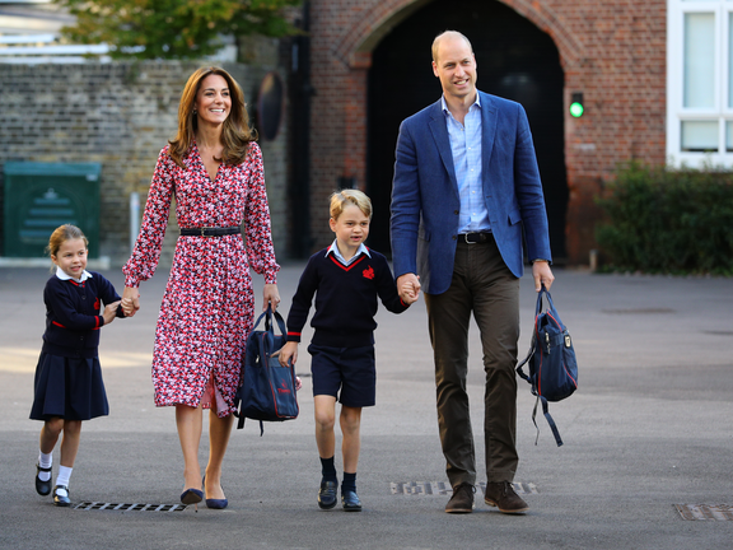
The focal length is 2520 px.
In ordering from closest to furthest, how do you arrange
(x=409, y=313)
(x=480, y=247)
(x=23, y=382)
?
(x=480, y=247), (x=23, y=382), (x=409, y=313)

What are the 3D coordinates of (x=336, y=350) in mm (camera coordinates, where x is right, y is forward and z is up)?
(-130, 10991, -330)

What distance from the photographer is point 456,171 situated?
11.0m

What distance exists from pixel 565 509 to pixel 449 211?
1375 millimetres

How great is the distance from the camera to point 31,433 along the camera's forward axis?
1462 cm

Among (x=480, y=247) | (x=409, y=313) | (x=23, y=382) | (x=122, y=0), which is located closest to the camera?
(x=480, y=247)

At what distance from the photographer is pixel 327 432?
1093cm

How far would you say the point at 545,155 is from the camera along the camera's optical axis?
134 feet

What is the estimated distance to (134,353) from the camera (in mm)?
21192

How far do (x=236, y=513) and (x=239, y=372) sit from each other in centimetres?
86

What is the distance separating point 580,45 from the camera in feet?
122

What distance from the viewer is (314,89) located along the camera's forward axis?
4027cm

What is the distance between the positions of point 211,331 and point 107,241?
2641cm

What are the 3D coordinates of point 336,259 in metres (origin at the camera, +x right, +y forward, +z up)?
(-0.13, 11.10, 0.07)

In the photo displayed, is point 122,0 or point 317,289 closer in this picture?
point 317,289

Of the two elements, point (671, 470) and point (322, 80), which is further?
point (322, 80)

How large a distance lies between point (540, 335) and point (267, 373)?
48.1 inches

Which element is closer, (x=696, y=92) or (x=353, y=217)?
(x=353, y=217)

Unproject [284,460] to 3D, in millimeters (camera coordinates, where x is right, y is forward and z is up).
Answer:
(-430, 13190, -970)

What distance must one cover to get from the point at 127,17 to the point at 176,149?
2583 cm

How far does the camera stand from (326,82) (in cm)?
4040

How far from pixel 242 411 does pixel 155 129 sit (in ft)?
87.2

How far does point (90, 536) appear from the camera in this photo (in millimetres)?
9915
